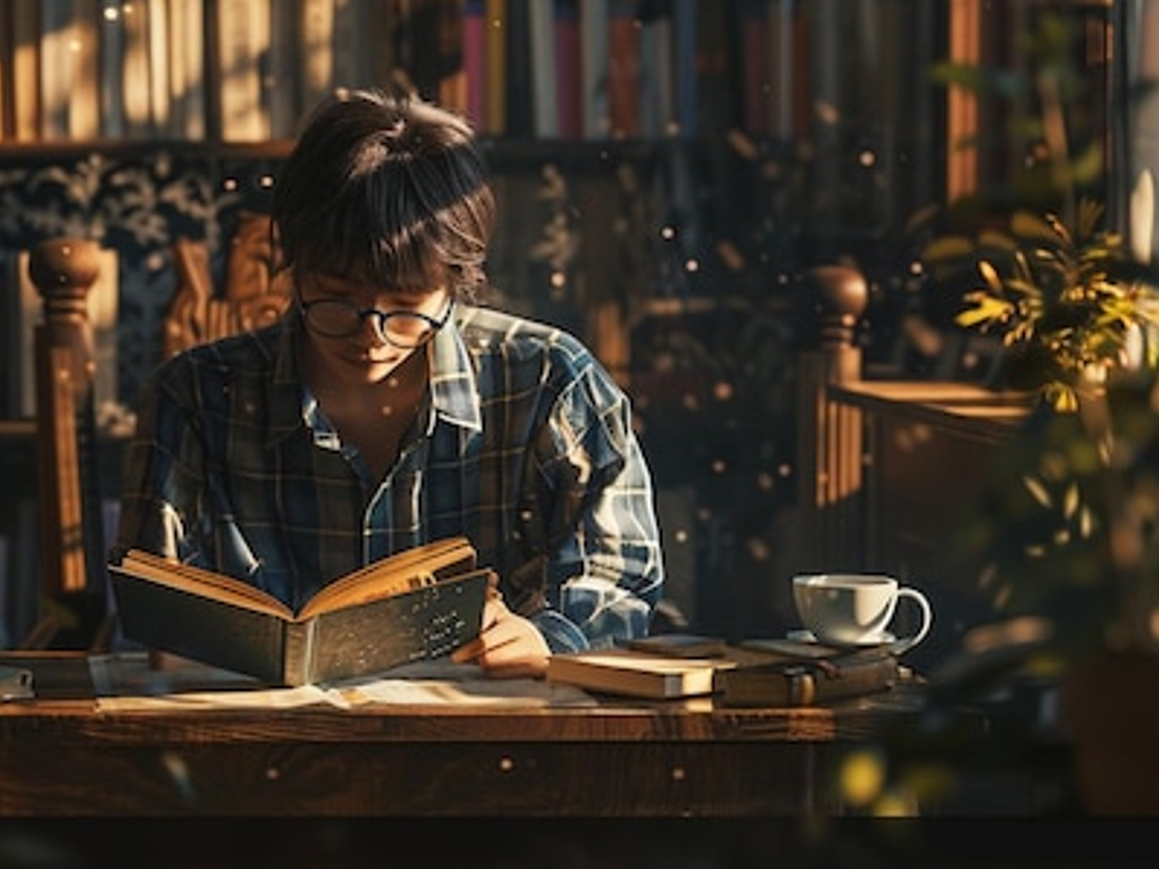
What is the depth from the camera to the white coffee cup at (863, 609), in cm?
219.3
